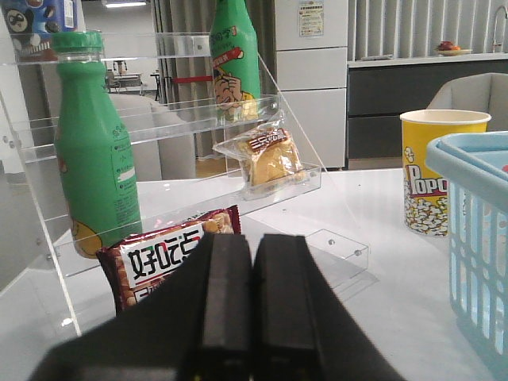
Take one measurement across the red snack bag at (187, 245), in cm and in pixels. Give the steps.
Real size: about 13.7 cm
Opposite edges: (109, 281), (239, 223)
Size in the image = sqrt((239 - 109)^2 + (281 - 223)^2) = 142 px
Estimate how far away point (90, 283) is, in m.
0.523
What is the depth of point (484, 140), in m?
0.399
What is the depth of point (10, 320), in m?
0.454
